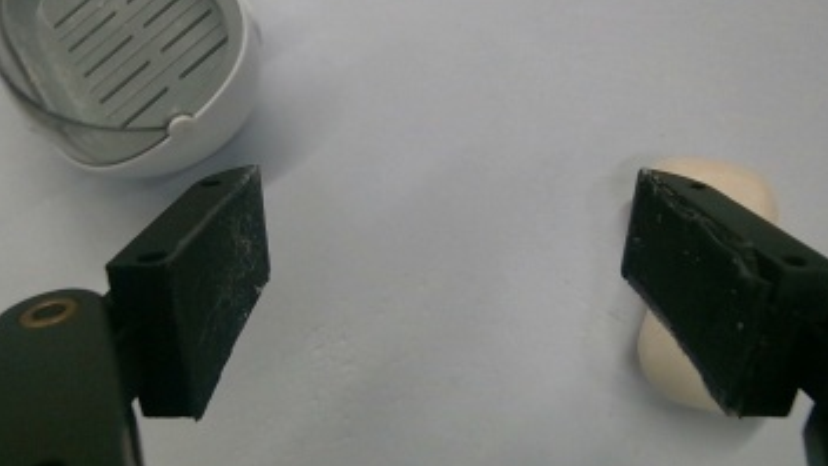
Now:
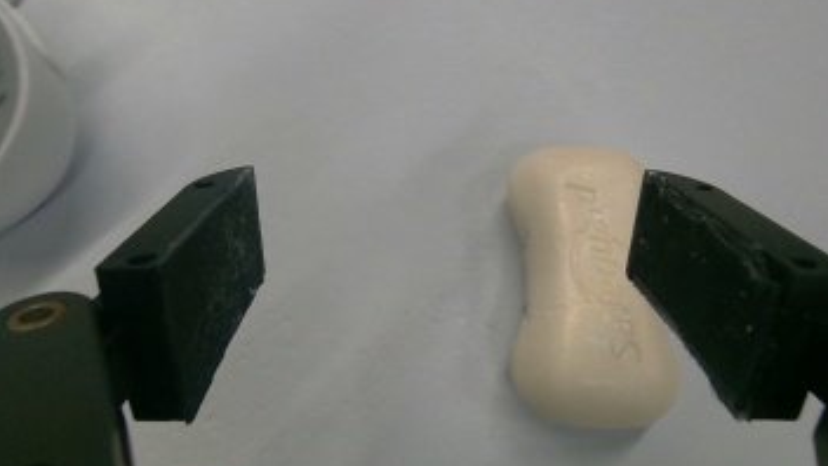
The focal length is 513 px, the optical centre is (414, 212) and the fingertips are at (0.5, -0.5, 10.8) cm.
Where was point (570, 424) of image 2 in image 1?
[689, 405]
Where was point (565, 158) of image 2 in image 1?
[691, 168]
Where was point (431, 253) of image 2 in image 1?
[557, 241]
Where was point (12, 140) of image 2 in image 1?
[228, 84]
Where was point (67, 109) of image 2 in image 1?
[258, 69]
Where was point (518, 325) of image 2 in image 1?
[642, 313]
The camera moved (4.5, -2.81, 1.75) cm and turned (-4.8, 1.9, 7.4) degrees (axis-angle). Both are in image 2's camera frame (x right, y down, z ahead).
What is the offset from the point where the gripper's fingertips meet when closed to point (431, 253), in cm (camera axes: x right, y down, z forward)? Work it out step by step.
Match in image 1: (557, 241)
Lens distortion: small
Without the rotation = (557, 241) rotated by (4.8, -1.9, -7.4) degrees = (539, 181)
Shift in x = 539 - 431 = 108 px
Pixels from centre = 539 - 414 = 125 px
Depth = (focal length * move right - pixels from centre * move ahead) / shift = (513 * 4.5 - 125 * 1.75) / 108 = (2308.5 - 218.75) / 108 = 2089.75 / 108 = 19.3 cm
Right of the camera = (x - centre x) * depth / focal length = (431 - 414) * 19.3 / 513 = 0.6 cm
Down from the camera = (y - centre y) * depth / focal length = (253 - 212) * 19.3 / 513 = 1.5 cm
From the fingertips = (right, down, depth) - fingertips = (0.6, 1.5, 19.3) - (0.5, -0.5, 10.8) = (0.1, 2.0, 8.5) cm
Would closing now pinch that exact spot? no
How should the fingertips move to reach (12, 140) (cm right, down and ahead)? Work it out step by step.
Match in image 1: (228, 84)
Lens distortion: small
Without the rotation = (228, 84) rotated by (4.8, -1.9, -7.4) degrees = (186, 63)
Shift in x = 186 - 12 = 174 px
Pixels from centre = 186 - 414 = -228 px
Depth = (focal length * move right - pixels from centre * move ahead) / shift = (513 * 4.5 - (-228) * 1.75) / 174 = (2308.5 - (-399)) / 174 = 2707.5 / 174 = 15.6 cm
Right of the camera ≈ -12.4 cm
Down from the camera ≈ -2.2 cm
From the fingertips = (right, down, depth) - fingertips = (-12.4, -2.2, 15.6) - (0.5, -0.5, 10.8) = (-12.9, -1.7, 4.8) cm
Would closing now pinch that exact spot? no
